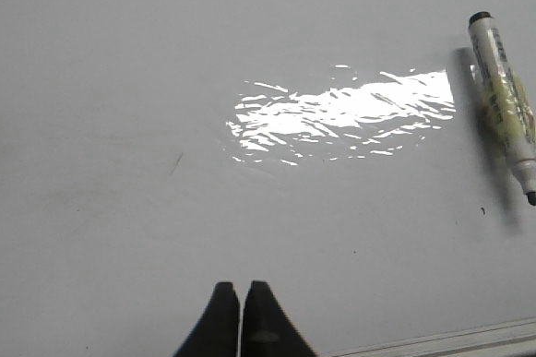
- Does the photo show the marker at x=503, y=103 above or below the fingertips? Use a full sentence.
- In the photo, the marker at x=503, y=103 is above the fingertips.
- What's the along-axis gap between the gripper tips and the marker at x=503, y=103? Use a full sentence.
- The fingertips would come level with the marker at x=503, y=103 after a forward move of 17.3cm.
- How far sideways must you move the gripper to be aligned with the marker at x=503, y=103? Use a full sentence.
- The arm's lateral step to align the jaws with the marker at x=503, y=103 is 15.8cm right.
